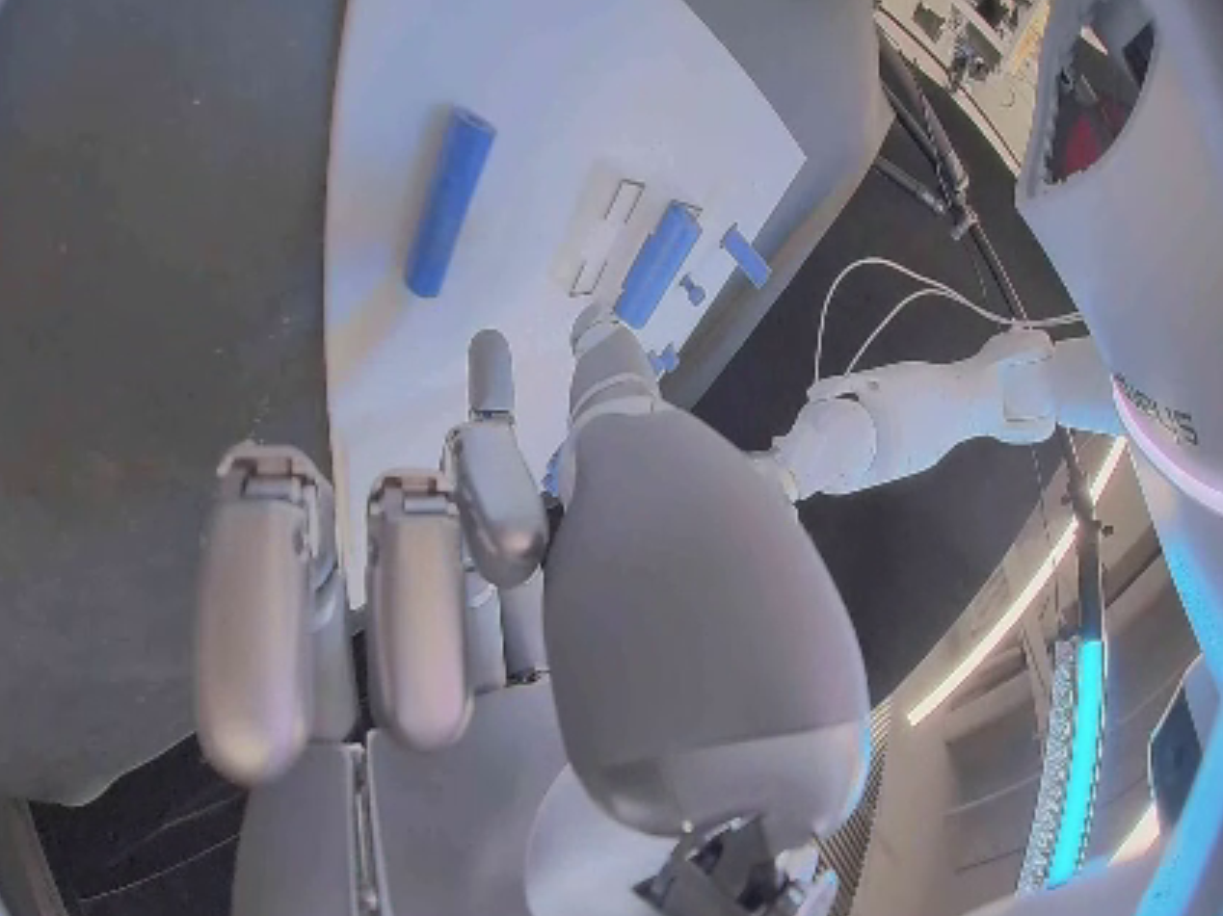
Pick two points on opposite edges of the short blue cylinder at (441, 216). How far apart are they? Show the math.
Real span: about 4.9 cm
Opposite edges: (417, 291), (475, 116)
Apparent span = sqrt((475 - 417)^2 + (291 - 116)^2) = 184 px
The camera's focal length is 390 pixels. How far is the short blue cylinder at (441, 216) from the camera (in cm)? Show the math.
Depth = focal length * real span / apparent span = 390 * 4.9 / 184 = 10.4 cm
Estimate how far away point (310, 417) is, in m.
0.147
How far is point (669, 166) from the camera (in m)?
0.181
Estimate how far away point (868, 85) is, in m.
0.271
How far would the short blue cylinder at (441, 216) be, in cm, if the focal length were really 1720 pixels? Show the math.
Depth = focal length * real span / apparent span = 1720 * 4.9 / 184 = 45.8 cm
